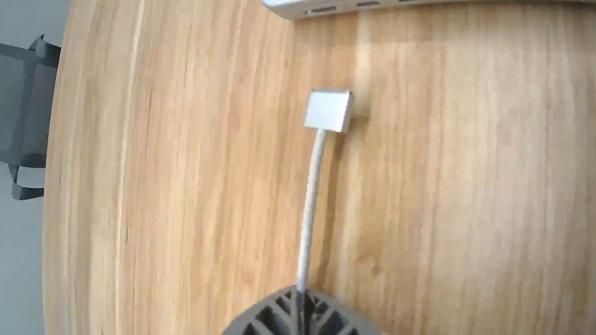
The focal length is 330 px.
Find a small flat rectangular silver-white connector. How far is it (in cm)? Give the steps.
Location: (327, 110)
Edge pixels: (325, 130), (331, 90)
Apparent span = sqrt((331 - 325)^2 + (130 - 90)^2) = 40 px
True span ≈ 1.3 cm
Distance from the camera = focal length * true span / apparent span = 330 * 1.3 / 40 = 10.7 cm
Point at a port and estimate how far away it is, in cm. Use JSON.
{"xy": [323, 10], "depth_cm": 11.3}
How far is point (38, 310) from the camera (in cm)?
144.0
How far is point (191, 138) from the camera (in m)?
0.178
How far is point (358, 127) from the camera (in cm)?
11.2
